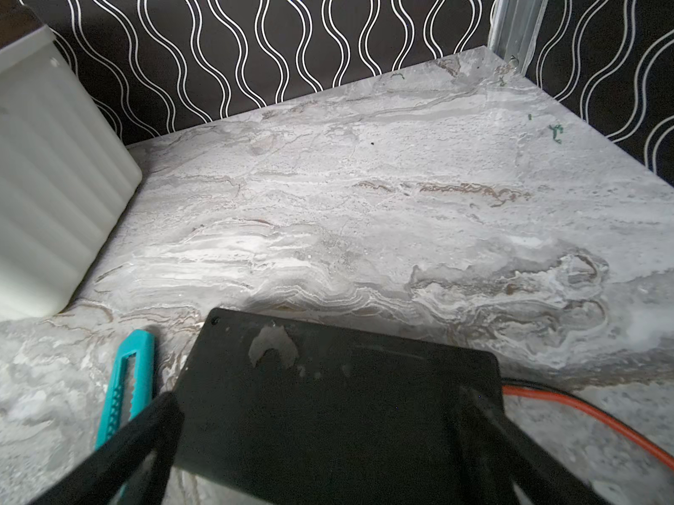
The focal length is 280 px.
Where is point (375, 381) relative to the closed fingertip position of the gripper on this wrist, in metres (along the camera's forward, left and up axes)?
(0.028, -0.021, -0.003)

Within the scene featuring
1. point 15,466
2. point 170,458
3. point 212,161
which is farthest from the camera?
point 212,161

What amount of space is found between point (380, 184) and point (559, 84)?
26.7 centimetres

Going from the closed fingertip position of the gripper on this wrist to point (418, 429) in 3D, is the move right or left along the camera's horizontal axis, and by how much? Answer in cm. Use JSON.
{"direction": "right", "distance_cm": 3.6}

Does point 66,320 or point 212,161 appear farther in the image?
point 212,161

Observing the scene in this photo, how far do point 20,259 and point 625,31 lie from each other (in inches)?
19.58

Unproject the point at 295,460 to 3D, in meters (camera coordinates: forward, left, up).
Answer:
(0.111, 0.016, -0.076)

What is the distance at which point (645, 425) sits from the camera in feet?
0.413

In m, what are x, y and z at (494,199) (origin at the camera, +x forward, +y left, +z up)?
(0.209, -0.112, 0.036)

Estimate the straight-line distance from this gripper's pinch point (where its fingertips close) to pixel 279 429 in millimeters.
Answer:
36

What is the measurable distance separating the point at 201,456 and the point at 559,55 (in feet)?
1.525

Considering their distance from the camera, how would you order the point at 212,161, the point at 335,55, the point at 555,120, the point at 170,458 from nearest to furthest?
1. the point at 170,458
2. the point at 555,120
3. the point at 212,161
4. the point at 335,55

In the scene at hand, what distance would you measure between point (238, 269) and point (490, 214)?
0.604ft

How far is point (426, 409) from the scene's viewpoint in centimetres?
11.5

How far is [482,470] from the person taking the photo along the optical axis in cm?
8.7

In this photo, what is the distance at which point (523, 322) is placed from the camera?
15.6 cm

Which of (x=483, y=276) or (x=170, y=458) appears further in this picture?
(x=483, y=276)

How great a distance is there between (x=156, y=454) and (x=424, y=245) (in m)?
0.170

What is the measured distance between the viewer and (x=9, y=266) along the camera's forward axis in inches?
6.74

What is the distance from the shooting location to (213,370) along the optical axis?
137 mm

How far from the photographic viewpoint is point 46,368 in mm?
184

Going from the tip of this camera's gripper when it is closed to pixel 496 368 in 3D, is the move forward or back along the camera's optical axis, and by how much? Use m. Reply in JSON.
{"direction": "forward", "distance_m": 0.025}

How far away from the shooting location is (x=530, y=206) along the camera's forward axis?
201mm

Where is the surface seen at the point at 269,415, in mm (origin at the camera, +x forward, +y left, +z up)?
(122, 30, -66)

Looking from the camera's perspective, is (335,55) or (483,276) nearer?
(483,276)

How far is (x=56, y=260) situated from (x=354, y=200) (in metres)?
0.232

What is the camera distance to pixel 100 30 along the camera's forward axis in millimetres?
310
